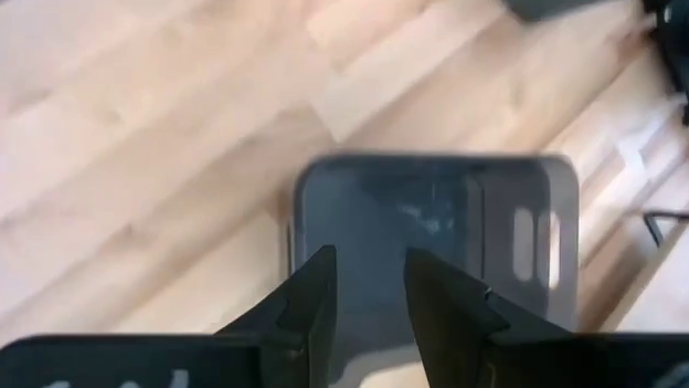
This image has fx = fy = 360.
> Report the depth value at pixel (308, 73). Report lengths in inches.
11.0 in
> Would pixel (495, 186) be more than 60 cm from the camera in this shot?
Nope
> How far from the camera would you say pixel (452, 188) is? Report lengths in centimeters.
31.3 cm
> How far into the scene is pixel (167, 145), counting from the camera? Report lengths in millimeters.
242 mm
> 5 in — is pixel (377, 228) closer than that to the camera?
Nope
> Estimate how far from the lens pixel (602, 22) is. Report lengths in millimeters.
411 mm
